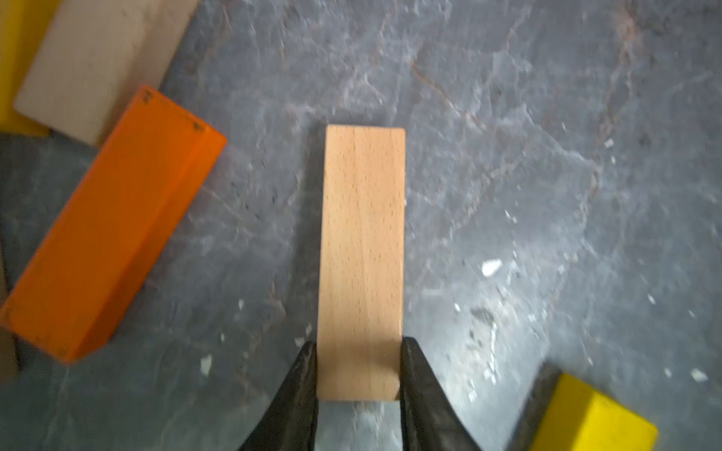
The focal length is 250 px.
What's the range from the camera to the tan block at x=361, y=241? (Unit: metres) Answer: ~0.089 metres
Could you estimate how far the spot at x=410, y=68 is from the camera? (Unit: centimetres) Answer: ~10.7 centimetres
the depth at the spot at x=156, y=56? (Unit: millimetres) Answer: ~95 millimetres
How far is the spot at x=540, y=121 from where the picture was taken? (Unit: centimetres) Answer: ~11.0 centimetres
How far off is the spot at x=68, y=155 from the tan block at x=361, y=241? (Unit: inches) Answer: ~4.8 inches
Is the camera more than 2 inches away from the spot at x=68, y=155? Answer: Yes
